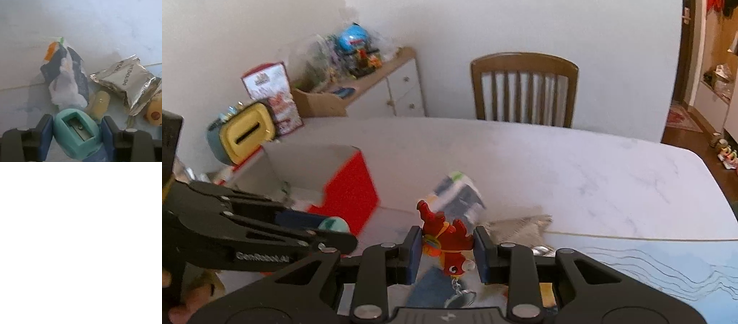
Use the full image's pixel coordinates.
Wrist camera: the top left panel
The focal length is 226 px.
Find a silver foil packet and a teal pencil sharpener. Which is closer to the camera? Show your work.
Silver foil packet: pixel (128, 80), depth ≈ 33.6 cm
Teal pencil sharpener: pixel (76, 134), depth ≈ 13.0 cm
Compare the depths: 13.0 < 33.6
Answer: teal pencil sharpener
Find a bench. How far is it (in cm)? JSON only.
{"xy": [83, 20], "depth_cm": 47.8}
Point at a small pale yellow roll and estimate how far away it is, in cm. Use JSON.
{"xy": [99, 104], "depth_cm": 31.7}
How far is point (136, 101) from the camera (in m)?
0.32
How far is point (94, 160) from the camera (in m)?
0.26
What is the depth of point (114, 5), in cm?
54.5
